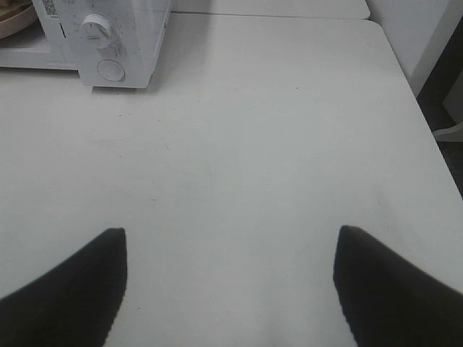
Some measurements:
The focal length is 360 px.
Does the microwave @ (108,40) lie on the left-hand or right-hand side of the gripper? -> left
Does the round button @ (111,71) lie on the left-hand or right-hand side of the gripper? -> left
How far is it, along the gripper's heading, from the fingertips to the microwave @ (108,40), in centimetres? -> 36.7 cm
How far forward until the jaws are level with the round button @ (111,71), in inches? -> 16.2 in
